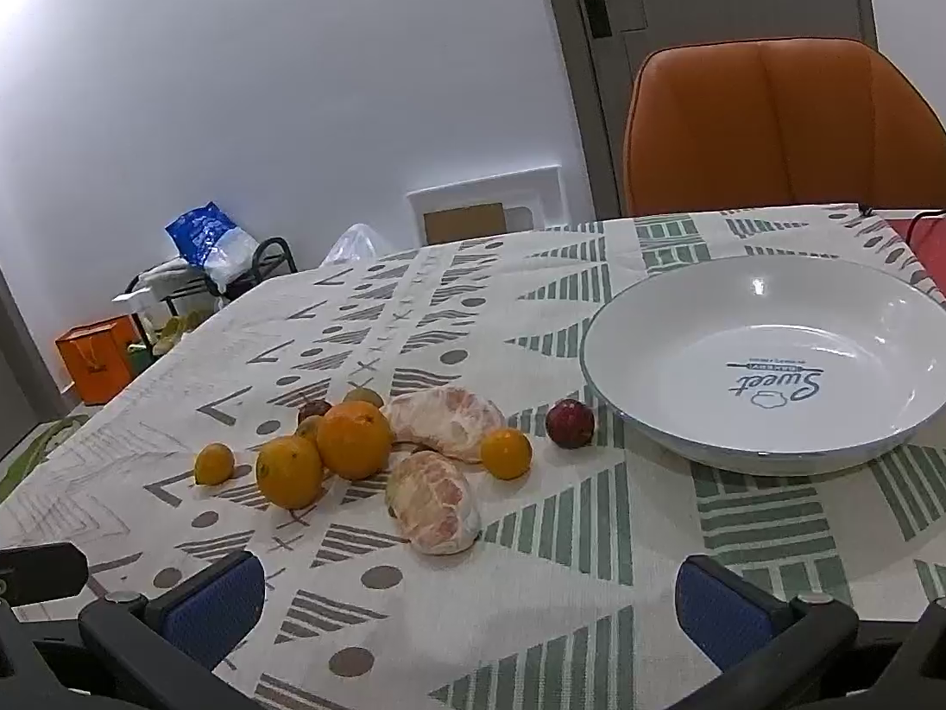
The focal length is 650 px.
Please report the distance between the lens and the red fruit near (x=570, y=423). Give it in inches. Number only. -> 12.7
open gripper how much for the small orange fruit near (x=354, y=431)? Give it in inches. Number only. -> 1.6
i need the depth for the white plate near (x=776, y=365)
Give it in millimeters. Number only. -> 336
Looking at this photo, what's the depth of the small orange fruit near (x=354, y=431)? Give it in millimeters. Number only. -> 340
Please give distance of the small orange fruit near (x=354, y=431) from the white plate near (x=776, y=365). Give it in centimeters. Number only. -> 23.8
